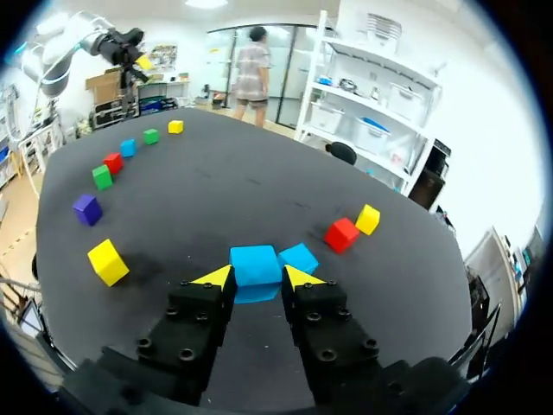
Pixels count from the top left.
Depth-wise, the point at <276, 83> exceeds the blue cube @ <256, 262> by three thousand seventy-five millimetres.
The distance separating the blue cube @ <256, 262> and the point at <194, 324> is roughly sixty millimetres.
Between the point at <370, 258> and the point at <194, 324>, the one that lies farther from the camera is the point at <370, 258>.
Straight-line distance, the point at <294, 287> to the point at <276, 83>: three thousand nine hundred seventy-eight millimetres.
Of the point at <187, 270> and the point at <294, 287>, the camera is closer to the point at <294, 287>.
The range from the camera to the point at <112, 156> is two hundred forty-nine millimetres.
The distance between the camera and the point at <260, 328> comes out to one hundred thirty-three millimetres.
